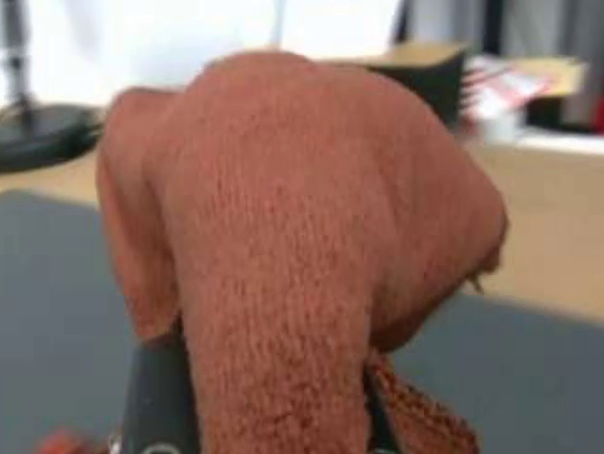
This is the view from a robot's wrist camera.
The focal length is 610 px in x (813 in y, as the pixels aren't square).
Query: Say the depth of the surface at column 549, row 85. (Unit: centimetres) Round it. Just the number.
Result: 109
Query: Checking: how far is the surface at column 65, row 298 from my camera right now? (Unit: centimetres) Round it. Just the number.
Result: 44
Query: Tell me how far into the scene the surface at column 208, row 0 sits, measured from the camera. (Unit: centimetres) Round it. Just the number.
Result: 75
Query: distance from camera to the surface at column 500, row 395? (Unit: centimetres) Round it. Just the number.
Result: 34
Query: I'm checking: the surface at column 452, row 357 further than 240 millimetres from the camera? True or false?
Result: True
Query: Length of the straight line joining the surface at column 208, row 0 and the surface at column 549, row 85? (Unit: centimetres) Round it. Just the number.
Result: 61
